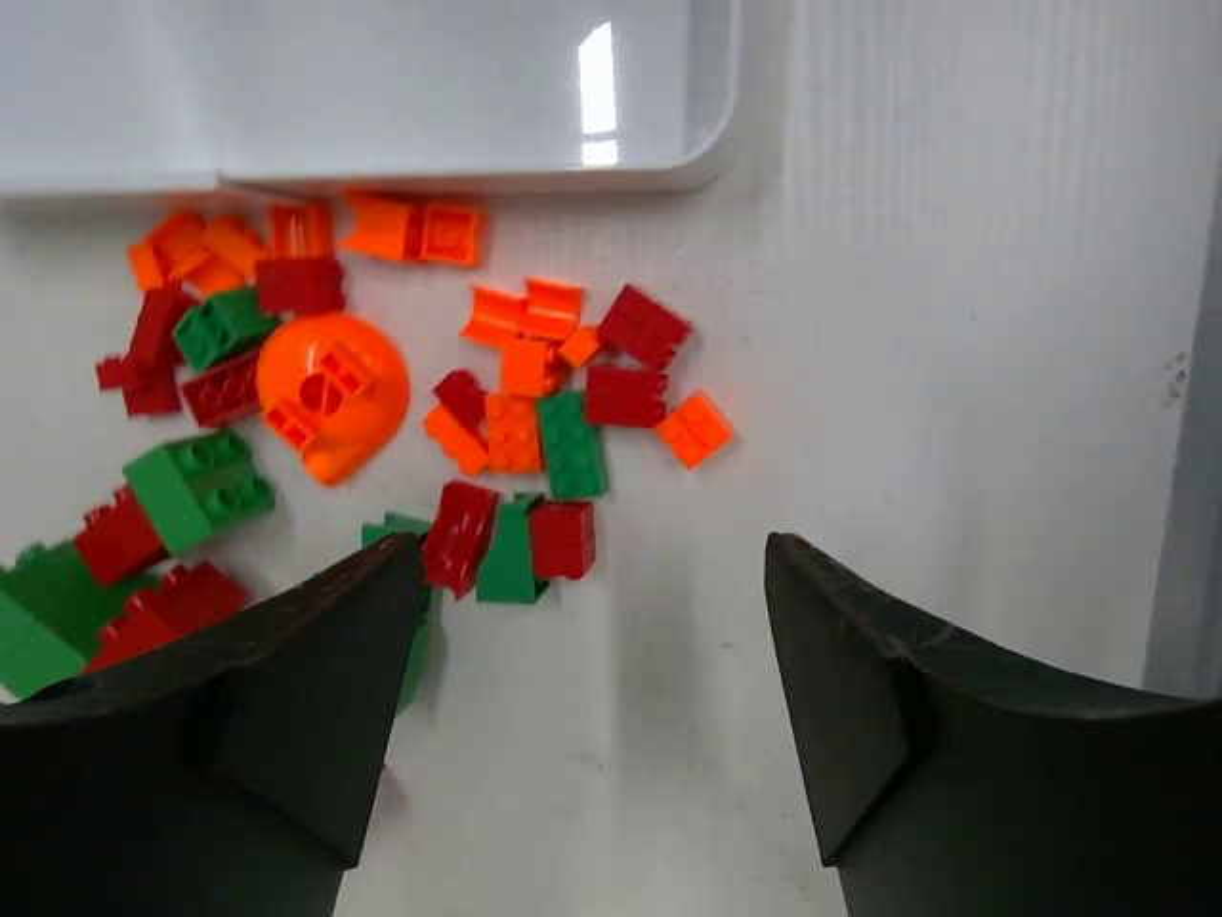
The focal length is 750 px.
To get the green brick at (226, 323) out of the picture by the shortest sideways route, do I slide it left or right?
left

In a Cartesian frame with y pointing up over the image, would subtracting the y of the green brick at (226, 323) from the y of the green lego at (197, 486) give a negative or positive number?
negative

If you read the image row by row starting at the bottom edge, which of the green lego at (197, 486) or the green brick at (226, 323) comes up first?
the green lego

